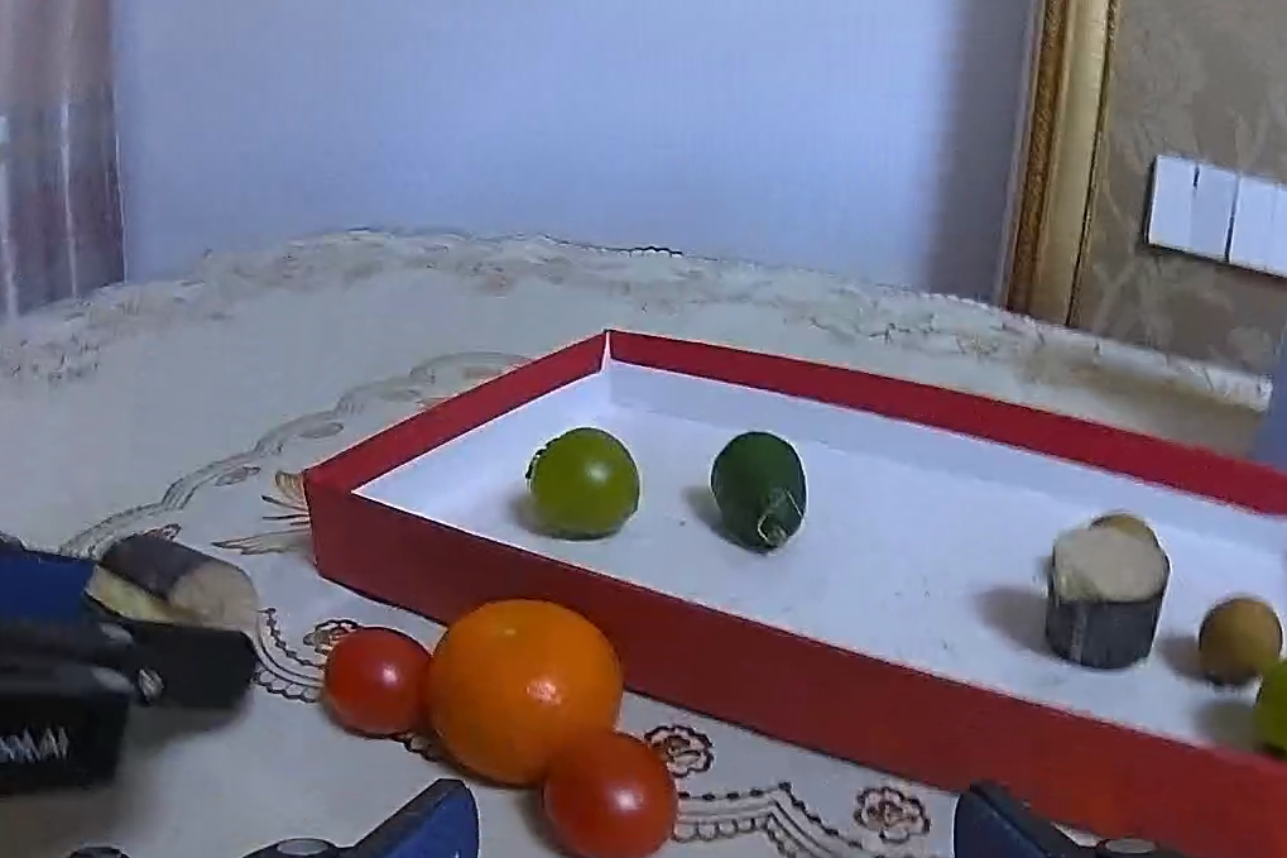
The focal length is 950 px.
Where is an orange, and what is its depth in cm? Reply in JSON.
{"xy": [527, 676], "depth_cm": 19.6}
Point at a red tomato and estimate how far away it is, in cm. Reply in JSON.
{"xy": [611, 796], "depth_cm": 18.1}
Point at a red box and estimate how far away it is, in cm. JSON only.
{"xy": [933, 460], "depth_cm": 36.7}
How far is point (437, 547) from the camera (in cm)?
24.3
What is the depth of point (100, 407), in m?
0.400
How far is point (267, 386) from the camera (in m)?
0.429
